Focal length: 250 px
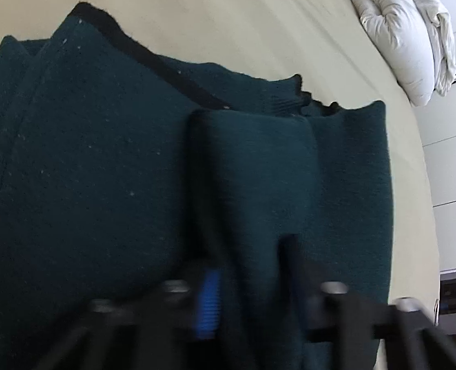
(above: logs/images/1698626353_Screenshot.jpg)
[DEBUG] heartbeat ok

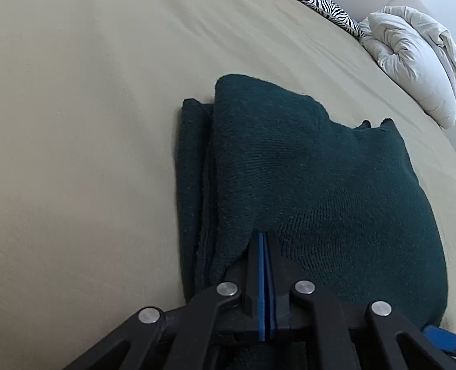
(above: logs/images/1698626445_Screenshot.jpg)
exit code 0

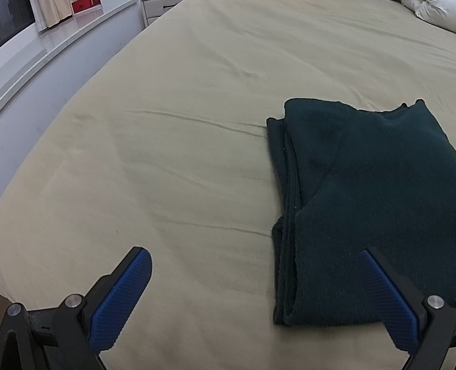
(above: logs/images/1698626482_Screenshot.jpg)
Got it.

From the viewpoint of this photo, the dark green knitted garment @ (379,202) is 0.216 m away.
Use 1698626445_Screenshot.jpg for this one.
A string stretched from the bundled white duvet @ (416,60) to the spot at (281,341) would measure 1.212 m.
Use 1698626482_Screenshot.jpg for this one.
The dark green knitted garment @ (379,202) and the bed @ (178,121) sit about 0.261 m from each other.
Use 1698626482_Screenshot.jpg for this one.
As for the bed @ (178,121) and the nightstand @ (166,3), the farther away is the nightstand.
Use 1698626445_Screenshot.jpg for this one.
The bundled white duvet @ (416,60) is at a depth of 0.770 m.
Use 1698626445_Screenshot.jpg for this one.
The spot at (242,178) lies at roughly 0.115 m from the camera.
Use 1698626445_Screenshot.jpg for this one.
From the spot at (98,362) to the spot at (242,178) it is 0.094 m.
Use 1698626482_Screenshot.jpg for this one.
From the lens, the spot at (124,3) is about 1.481 m away.
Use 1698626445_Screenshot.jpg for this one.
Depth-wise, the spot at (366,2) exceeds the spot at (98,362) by 1.105 m.
